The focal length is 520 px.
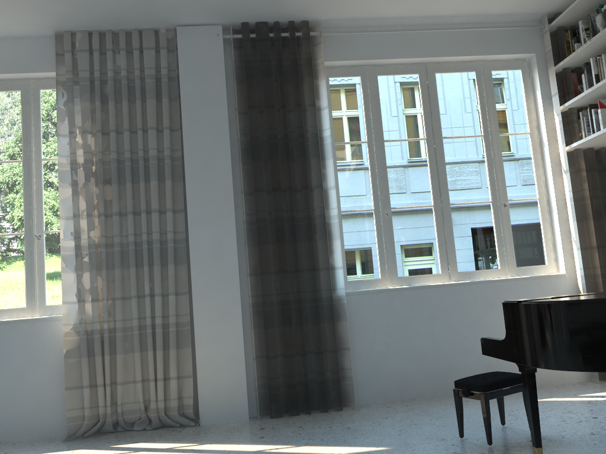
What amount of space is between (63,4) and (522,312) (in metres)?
3.81

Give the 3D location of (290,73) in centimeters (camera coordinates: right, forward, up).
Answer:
(-11, 449, 137)

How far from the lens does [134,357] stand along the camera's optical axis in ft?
13.3

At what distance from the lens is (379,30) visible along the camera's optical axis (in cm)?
453

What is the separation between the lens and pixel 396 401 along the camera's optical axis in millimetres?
4274

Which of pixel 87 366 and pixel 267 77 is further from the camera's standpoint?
pixel 267 77

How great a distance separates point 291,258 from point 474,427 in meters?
1.83

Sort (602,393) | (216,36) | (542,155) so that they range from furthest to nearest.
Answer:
(542,155) > (216,36) > (602,393)

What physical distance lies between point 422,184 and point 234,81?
1846 millimetres

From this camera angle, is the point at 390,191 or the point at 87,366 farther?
the point at 390,191

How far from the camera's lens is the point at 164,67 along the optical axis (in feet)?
14.2

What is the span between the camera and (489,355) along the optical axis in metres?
2.81

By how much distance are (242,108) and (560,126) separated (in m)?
2.76

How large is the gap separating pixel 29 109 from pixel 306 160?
7.68ft

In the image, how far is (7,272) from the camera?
4215 millimetres

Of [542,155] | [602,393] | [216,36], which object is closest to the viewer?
[602,393]

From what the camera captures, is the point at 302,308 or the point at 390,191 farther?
the point at 390,191

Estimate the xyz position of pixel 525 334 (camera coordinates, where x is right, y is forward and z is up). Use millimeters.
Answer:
(1027, 2424, -468)

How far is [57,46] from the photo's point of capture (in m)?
4.33

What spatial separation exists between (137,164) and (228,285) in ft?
4.07

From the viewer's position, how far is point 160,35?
4.37 m

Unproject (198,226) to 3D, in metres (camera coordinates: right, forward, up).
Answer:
(-0.83, 4.17, 0.06)

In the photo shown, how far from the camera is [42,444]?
3.82 metres
